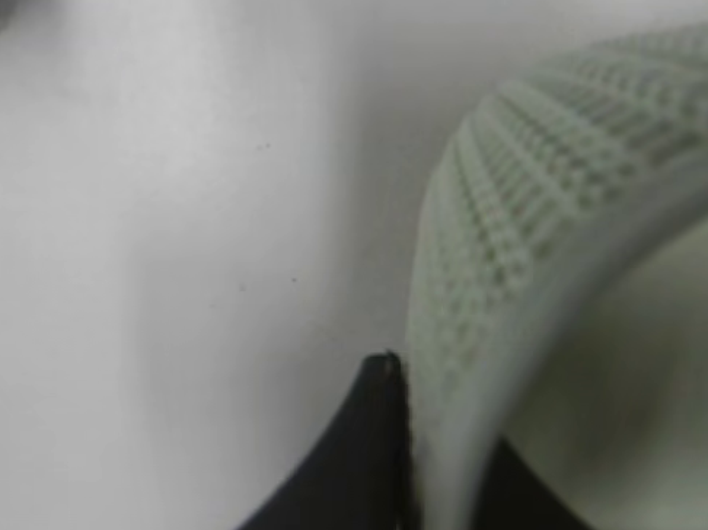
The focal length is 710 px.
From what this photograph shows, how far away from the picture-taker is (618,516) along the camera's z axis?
169mm

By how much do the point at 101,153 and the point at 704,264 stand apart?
0.14 metres

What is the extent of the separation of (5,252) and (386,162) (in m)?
0.09

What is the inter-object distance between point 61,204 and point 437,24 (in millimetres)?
98

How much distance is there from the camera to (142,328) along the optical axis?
0.18 metres

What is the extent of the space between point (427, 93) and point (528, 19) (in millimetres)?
30

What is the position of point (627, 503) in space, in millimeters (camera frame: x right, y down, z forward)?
(64, 55, 168)

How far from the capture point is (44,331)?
18.3cm

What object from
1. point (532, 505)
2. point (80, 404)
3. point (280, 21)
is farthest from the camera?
point (80, 404)

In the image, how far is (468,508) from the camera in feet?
0.25

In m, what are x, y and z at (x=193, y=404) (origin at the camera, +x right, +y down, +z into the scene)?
(-0.042, 0.036, 0.193)

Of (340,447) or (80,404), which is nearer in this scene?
(340,447)

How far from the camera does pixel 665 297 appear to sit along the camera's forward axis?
155mm

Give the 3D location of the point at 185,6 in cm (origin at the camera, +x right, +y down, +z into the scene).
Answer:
(-3.8, -5.8, 16.0)

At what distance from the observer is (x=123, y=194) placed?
0.17 m

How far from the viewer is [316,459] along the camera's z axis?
3.45 inches

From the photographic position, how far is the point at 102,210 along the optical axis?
17.4 centimetres

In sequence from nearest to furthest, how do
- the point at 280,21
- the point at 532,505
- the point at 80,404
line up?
the point at 532,505
the point at 280,21
the point at 80,404

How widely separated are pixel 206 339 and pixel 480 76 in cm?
9.6

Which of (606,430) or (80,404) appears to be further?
(80,404)

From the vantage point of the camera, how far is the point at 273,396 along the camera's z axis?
0.639 ft

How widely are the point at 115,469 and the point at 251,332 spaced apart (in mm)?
52

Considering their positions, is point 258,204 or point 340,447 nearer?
point 340,447
